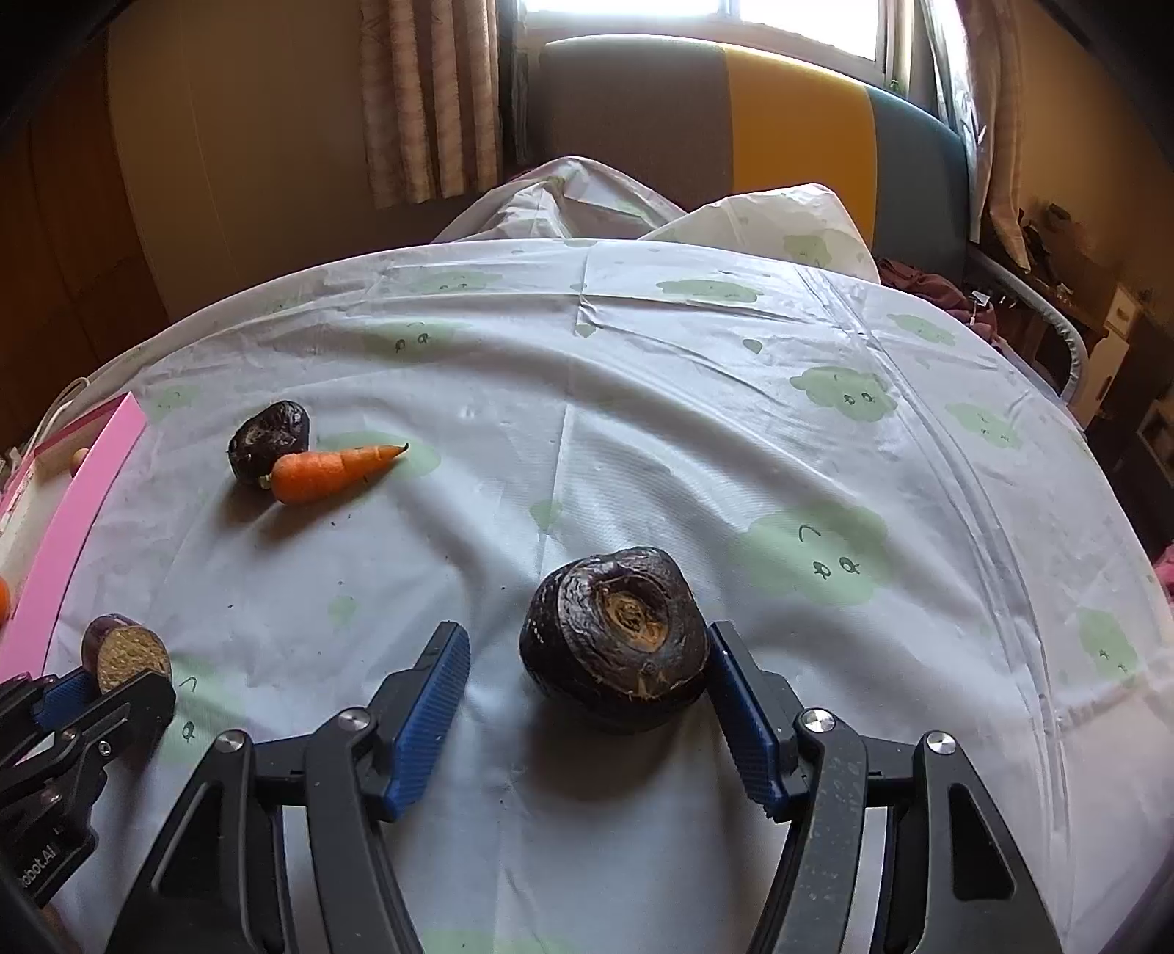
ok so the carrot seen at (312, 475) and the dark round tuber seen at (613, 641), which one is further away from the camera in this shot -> The carrot
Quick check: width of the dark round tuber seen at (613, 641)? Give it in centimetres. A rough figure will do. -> Roughly 4 centimetres
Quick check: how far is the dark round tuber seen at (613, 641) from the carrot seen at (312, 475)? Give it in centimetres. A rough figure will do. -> Roughly 13 centimetres
